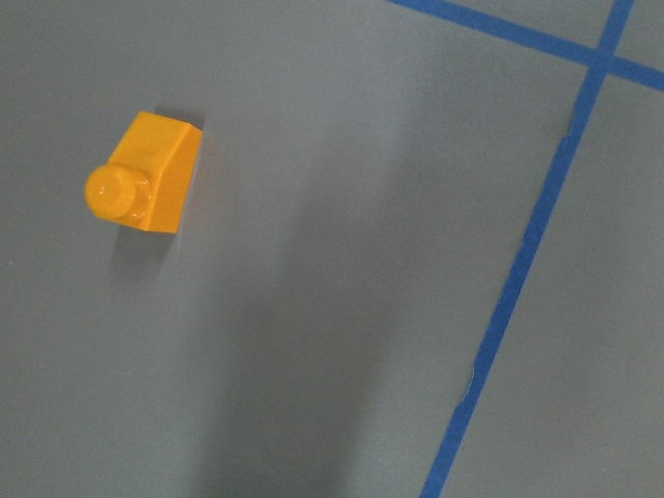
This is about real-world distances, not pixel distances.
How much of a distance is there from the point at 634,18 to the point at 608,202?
102 millimetres

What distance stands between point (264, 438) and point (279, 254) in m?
0.109

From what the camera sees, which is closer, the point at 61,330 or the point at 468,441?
the point at 468,441

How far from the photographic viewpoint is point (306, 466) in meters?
0.280

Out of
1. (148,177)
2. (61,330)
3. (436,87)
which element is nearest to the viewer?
(148,177)

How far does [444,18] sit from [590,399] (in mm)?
228

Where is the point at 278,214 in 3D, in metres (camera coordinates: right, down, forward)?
(-0.032, -0.019, 0.281)

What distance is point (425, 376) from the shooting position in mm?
273

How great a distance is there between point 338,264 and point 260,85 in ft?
0.374

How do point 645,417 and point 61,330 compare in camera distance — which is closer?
point 645,417

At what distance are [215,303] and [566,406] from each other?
0.208 m

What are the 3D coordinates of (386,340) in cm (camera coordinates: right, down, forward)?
(3.0, 5.4, 27.5)

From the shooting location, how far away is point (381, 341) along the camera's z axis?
10.83 inches

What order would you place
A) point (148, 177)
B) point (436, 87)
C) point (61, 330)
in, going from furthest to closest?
point (61, 330)
point (436, 87)
point (148, 177)

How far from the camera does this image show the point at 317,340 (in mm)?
279

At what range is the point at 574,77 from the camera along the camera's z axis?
26.4cm

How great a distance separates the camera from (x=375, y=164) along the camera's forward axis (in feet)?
0.902

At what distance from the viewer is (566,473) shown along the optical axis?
26.6cm

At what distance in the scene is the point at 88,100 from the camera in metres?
0.292

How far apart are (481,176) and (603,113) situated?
0.073 m

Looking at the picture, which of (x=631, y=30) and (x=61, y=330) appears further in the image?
(x=61, y=330)

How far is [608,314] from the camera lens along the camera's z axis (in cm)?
26.3

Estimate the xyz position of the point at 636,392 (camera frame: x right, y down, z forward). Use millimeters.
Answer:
(166, 80, 262)
